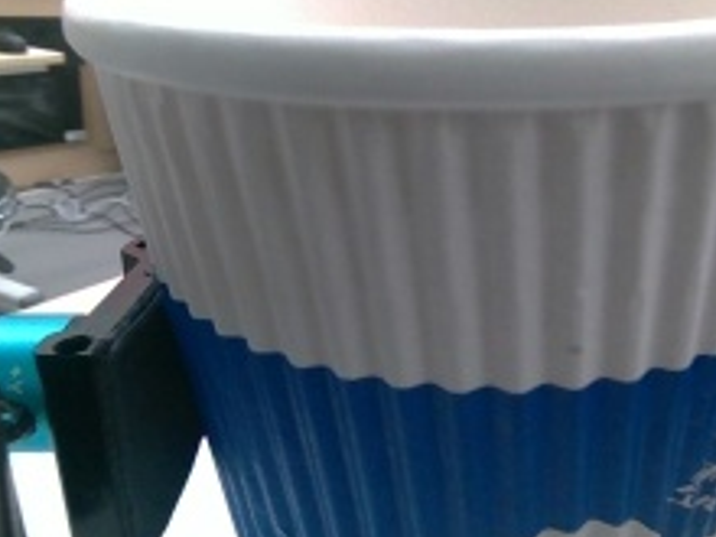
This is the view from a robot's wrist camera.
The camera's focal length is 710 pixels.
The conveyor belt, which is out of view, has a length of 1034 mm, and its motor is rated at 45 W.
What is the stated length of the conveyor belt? The stated length of the conveyor belt is 1034 mm.
is the spot at 73,460 nearer to camera compared to the cup at 486,310
(Y/N) N
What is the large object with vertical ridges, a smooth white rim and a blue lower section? It is a ribbed cup or tub-like container.
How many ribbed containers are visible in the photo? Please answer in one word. One
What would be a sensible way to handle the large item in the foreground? Grip its sides gently and keep it upright.
